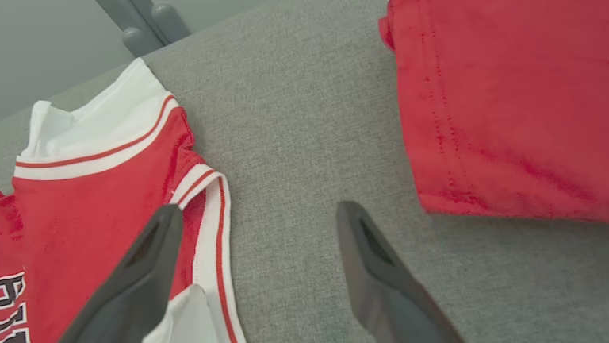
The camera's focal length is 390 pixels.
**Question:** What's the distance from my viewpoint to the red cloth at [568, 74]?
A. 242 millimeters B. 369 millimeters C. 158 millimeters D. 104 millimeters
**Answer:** C

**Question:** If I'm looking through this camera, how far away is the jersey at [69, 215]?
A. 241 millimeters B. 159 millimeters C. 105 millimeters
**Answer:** A

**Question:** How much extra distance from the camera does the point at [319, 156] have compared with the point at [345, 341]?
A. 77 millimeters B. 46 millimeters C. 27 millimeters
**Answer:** B

